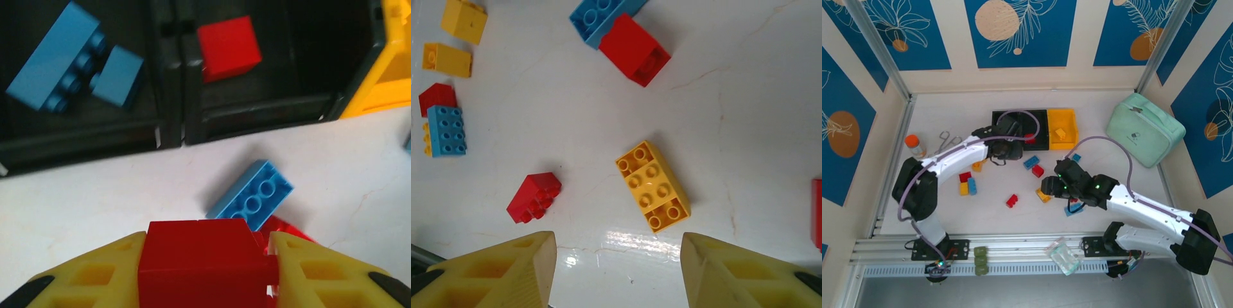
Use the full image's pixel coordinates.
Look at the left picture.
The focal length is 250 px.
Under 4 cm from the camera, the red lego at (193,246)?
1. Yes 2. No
2

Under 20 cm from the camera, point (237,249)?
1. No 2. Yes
2

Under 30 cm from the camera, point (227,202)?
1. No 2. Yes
2

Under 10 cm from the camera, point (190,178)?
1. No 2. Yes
1

